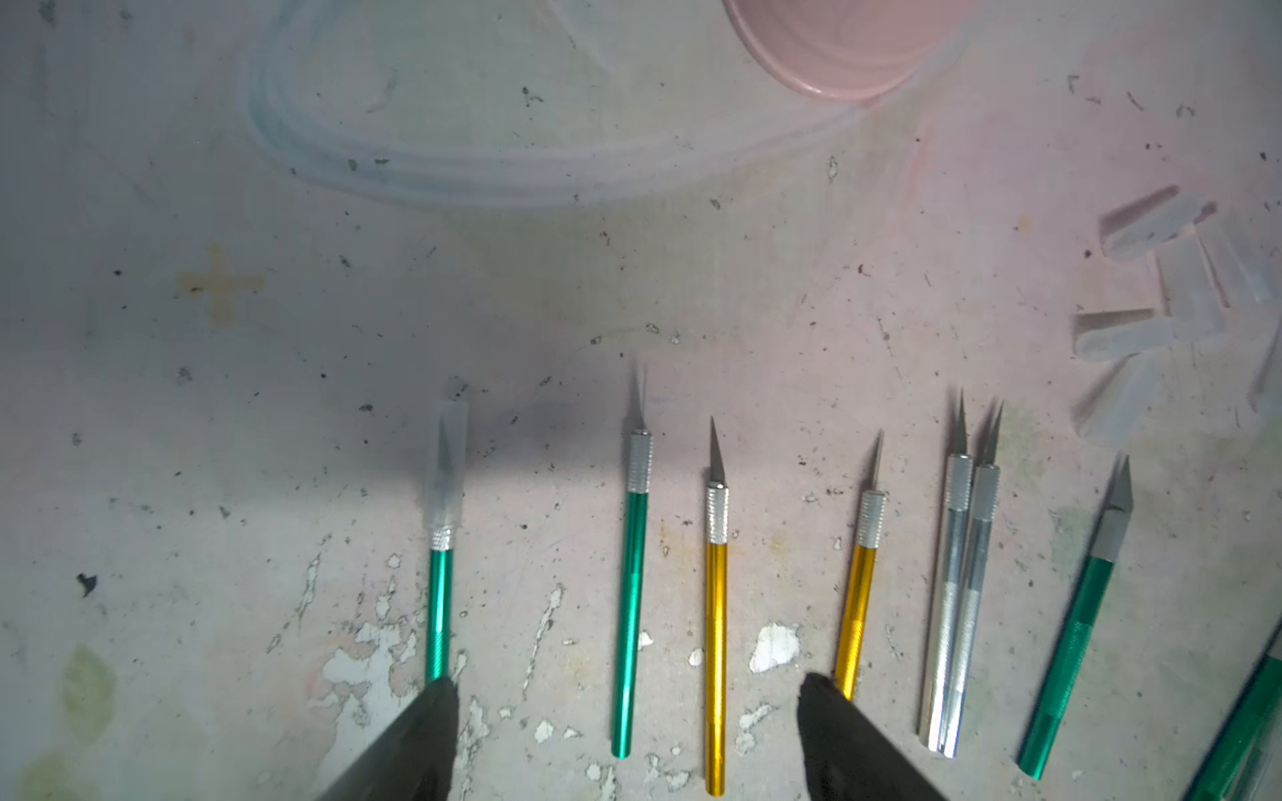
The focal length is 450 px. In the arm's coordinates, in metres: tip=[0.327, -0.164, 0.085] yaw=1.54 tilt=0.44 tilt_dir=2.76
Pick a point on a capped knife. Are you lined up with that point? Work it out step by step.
Capped knife: at (439, 591)
Spot straight below the gripper: (597, 562)
Error right in the picture: about -0.054 m
Error up in the picture: about -0.005 m
Picture right, in the arm's axes = (cos(yaw), sin(yaw)) = (cos(1.54), sin(1.54)) = (0.031, 1.000)
Picture up, in the arm's axes = (-sin(yaw), cos(yaw)) = (-1.000, 0.031)
Move = error right * picture right + error up * picture up = -0.054 * (0.031, 1.000) + (-0.005) * (-1.000, 0.031) = (0.003, -0.054) m
Target = tip + move = (0.327, -0.164) + (0.003, -0.054) = (0.330, -0.218) m
Distance to move = sqrt(0.003^2 + (-0.054)^2) = 0.054 m
Lined up (within 0.02 m)? 0.054 >= 0.02, so no
